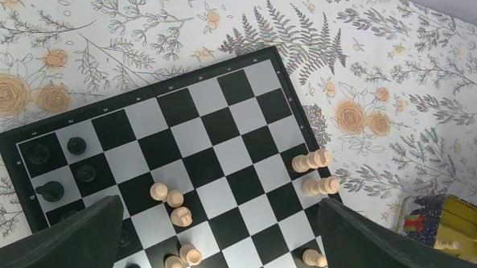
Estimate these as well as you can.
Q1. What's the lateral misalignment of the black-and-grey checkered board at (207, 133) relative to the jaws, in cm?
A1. 1.8 cm left

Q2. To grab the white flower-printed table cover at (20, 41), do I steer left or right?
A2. left

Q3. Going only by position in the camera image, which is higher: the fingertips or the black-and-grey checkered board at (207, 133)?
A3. the black-and-grey checkered board at (207, 133)

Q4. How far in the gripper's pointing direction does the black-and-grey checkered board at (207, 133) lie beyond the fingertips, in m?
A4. ~0.157 m

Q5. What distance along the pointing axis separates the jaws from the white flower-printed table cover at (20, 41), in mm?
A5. ~210 mm

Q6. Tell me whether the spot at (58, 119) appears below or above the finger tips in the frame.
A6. above

